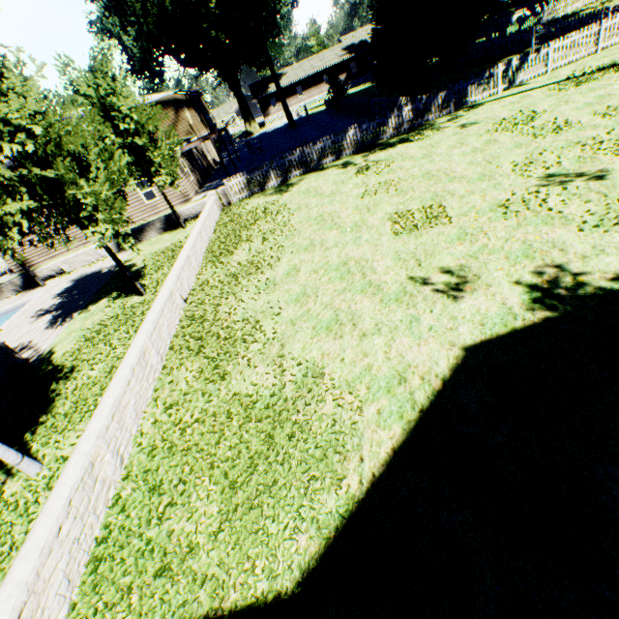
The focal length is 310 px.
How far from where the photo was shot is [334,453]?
413 centimetres

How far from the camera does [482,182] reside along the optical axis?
8914 millimetres

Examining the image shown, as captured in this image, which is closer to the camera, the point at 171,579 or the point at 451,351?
the point at 171,579

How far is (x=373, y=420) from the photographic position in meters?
4.34

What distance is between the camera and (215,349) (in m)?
6.93

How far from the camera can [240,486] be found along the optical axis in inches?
167

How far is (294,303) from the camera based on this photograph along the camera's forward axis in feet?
24.2

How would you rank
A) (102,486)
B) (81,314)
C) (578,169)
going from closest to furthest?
(102,486)
(578,169)
(81,314)

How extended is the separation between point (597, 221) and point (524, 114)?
9.20 meters

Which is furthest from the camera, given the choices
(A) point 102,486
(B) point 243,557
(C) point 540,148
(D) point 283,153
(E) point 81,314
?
(D) point 283,153

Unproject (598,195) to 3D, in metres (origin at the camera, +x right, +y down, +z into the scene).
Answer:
(6.11, -2.41, 6.55)

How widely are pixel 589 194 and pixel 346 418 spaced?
283 inches

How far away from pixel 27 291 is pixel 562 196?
25133 mm

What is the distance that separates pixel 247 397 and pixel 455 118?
17011 millimetres

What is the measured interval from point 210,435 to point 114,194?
8087mm

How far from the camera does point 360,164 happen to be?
14.8 meters

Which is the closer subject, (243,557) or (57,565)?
(243,557)

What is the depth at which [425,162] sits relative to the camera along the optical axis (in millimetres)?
11938

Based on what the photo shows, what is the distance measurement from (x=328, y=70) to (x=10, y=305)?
191ft

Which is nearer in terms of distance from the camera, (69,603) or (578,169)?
(69,603)

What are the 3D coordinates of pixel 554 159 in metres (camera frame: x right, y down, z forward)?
(6.73, -4.13, 8.49)

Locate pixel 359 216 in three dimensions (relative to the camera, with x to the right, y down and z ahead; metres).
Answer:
(1.62, -3.04, 10.07)

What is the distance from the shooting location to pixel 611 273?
4.89 m
